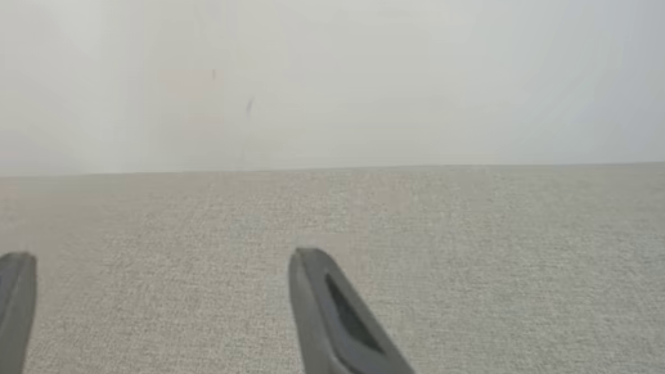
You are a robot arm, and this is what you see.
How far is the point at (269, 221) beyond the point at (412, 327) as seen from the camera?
by 9.8 cm
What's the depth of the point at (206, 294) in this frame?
I'd estimate 31.5 cm.
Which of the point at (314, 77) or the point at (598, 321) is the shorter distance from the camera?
the point at (598, 321)
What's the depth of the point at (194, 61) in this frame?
About 63.5 cm from the camera.
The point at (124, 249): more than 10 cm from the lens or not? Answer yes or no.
Yes.
